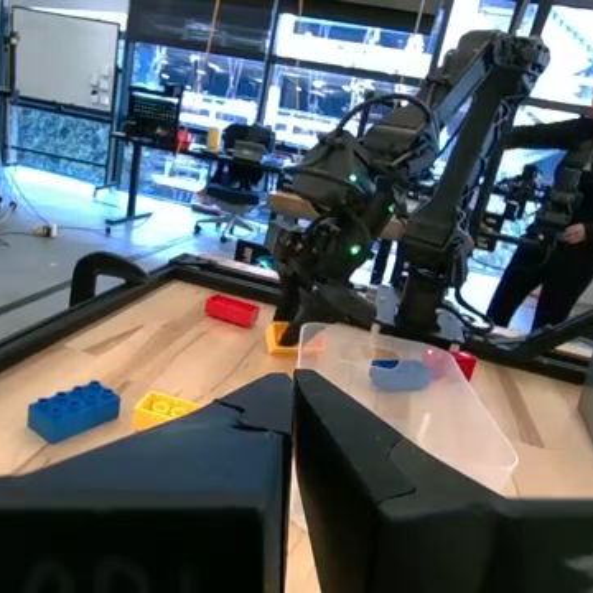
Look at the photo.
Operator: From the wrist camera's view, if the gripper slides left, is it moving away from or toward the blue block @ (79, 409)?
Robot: toward
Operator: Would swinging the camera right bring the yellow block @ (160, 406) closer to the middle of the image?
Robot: no
